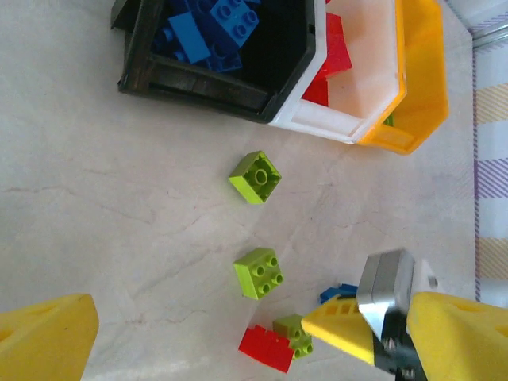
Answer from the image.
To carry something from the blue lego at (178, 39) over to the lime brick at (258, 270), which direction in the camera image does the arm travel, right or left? right
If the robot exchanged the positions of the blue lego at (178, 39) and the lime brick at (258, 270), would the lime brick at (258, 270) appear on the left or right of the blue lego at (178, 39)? left
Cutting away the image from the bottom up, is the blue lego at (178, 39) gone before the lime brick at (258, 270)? no
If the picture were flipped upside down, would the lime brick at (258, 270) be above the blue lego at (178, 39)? yes
